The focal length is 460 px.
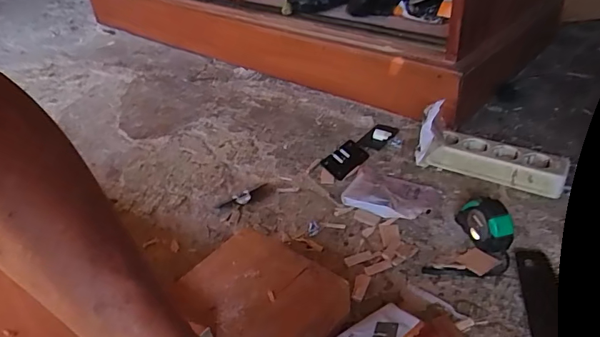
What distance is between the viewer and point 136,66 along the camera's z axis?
117.4 centimetres

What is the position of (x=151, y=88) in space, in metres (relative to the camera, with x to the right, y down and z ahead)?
(-0.346, -0.188, 1.073)

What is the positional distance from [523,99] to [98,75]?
974 mm

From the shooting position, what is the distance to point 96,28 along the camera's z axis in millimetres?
1496

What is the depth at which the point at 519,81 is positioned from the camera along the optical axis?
98.0cm

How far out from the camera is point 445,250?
598mm

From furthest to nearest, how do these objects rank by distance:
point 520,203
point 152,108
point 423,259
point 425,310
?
point 152,108 > point 520,203 > point 423,259 > point 425,310

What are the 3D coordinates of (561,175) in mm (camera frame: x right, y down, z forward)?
(361, 9, 634)

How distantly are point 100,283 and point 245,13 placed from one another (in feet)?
3.08

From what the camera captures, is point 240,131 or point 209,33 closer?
point 240,131

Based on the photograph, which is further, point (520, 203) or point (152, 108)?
point (152, 108)

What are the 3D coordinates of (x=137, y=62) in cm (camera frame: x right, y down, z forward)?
(-42.0, -27.4, 118.8)

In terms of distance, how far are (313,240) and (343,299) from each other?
0.15 m

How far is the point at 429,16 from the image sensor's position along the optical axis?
0.95m

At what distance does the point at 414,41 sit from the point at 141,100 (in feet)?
1.96

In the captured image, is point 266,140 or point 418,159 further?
point 266,140

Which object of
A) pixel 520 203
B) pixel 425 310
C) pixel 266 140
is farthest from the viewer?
pixel 266 140

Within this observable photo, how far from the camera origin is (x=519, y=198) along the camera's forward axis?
2.204 ft

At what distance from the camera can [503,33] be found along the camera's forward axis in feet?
2.88

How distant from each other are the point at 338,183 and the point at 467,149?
206mm

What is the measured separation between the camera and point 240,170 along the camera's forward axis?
78.5 centimetres

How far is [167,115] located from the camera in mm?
956

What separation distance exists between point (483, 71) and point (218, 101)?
1.750ft
